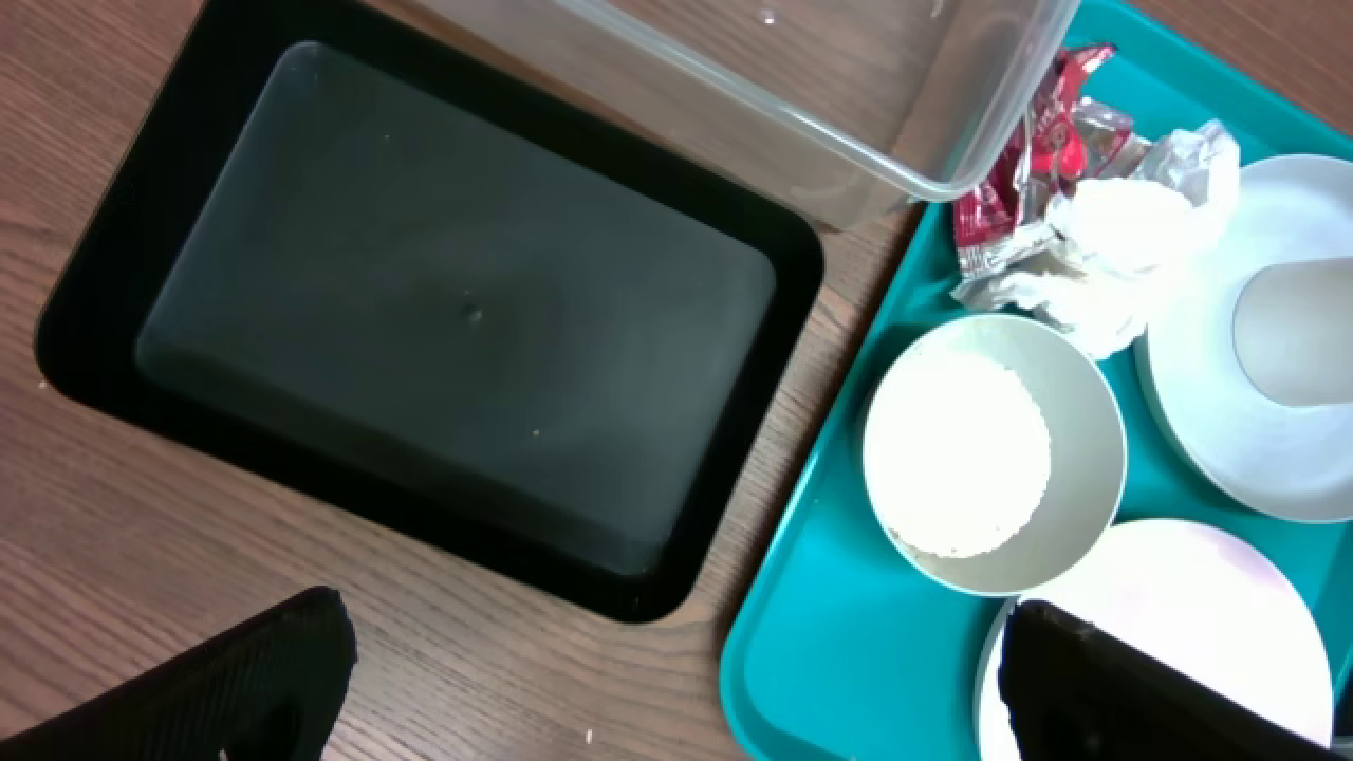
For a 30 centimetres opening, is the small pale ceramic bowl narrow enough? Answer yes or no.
Yes
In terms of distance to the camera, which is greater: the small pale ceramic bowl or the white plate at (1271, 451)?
white plate
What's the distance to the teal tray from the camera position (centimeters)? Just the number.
32.8
